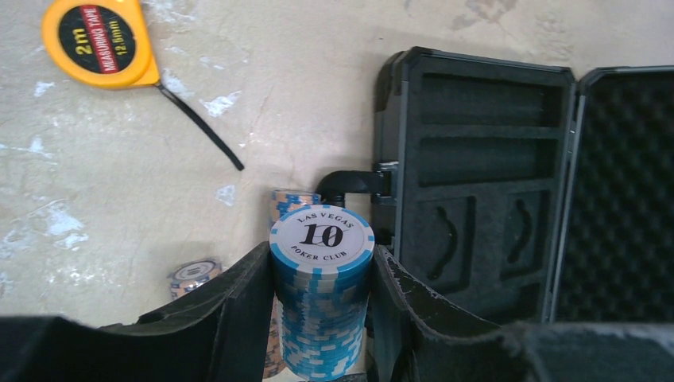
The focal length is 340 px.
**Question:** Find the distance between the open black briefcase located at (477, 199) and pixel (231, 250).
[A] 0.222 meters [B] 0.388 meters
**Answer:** A

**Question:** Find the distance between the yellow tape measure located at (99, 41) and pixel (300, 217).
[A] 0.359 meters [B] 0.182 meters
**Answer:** B

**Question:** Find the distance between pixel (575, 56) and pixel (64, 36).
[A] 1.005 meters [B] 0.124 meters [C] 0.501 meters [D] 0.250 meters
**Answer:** C

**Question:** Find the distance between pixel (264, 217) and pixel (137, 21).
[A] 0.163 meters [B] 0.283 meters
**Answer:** A

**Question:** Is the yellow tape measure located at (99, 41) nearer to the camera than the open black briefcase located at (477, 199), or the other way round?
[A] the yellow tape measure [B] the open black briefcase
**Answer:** A

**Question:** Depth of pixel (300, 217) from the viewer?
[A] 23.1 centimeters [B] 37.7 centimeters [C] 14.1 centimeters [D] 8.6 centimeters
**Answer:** C

